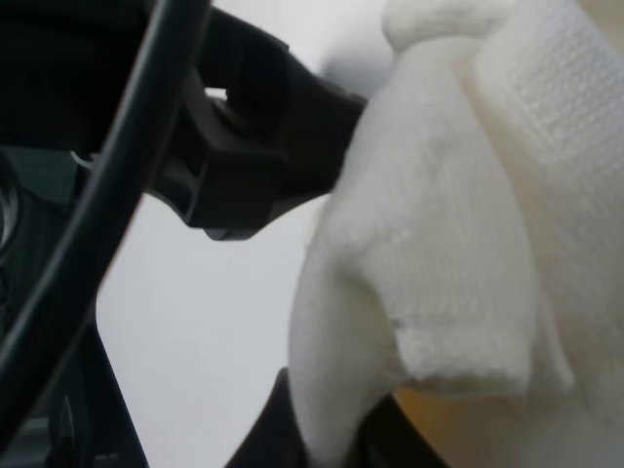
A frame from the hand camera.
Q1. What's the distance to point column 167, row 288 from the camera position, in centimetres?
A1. 36.4 centimetres from the camera.

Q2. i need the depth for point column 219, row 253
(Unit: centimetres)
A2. Point column 219, row 253 sits about 30.4 centimetres away.

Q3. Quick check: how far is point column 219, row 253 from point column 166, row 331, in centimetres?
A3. My estimate is 8.6 centimetres.

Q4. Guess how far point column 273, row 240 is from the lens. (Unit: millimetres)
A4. 258 millimetres or so.

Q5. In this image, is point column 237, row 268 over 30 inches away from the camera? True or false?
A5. False

